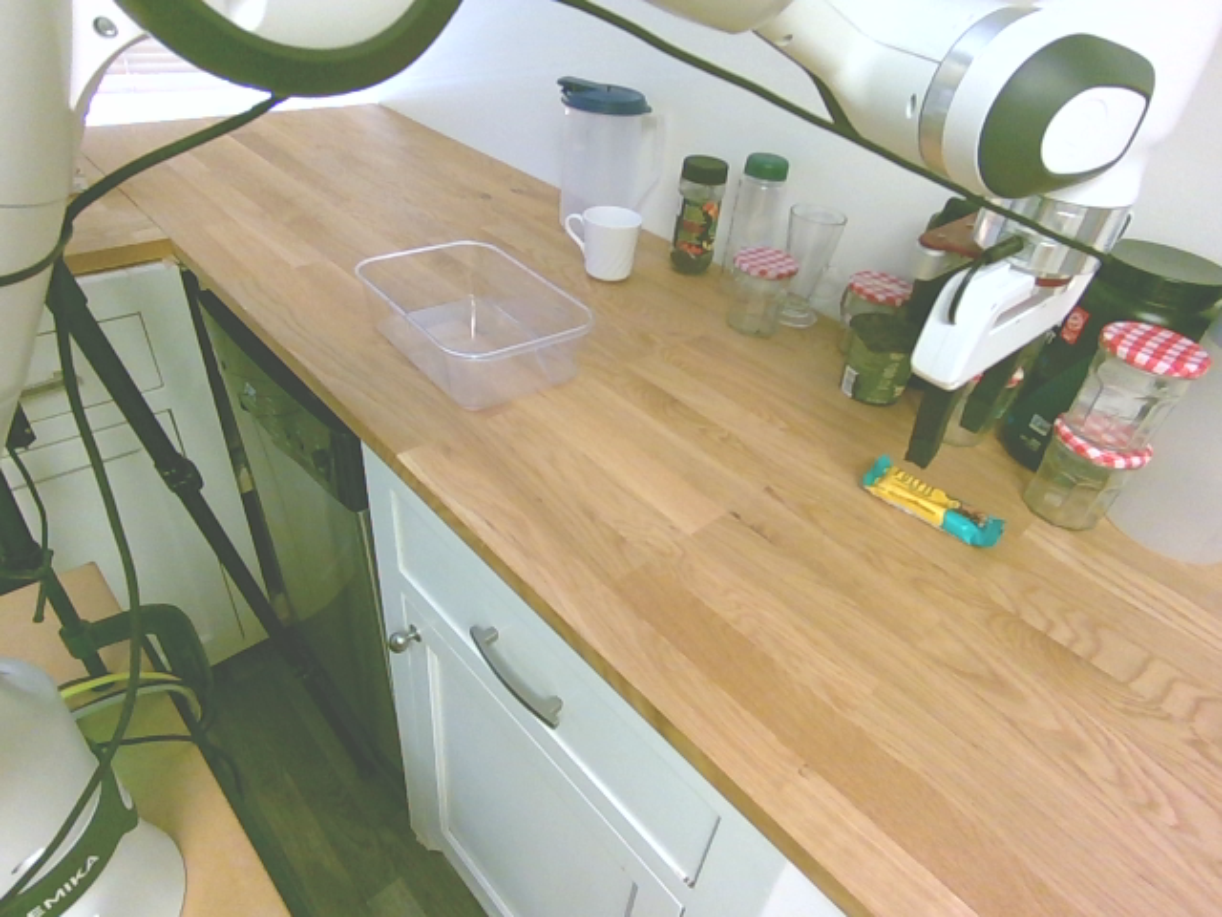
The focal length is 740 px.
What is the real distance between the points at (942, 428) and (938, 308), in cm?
11.3
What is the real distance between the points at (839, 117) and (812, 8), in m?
0.095
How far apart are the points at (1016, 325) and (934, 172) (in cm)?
14.3
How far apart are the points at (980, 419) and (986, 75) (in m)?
0.325
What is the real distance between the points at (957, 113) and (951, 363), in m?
0.159
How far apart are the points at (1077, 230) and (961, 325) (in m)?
0.091
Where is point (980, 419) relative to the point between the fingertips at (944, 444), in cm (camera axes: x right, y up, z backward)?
3.6, 2.2, -0.9
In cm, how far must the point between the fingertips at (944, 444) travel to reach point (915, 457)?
4.9
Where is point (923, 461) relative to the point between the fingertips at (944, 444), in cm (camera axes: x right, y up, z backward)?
-3.3, -1.5, 3.4
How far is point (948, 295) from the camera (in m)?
0.488
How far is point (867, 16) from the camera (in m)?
0.444
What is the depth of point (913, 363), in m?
0.517
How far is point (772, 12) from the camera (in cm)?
30.6
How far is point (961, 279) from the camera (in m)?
0.485
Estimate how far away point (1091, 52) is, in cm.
37.7
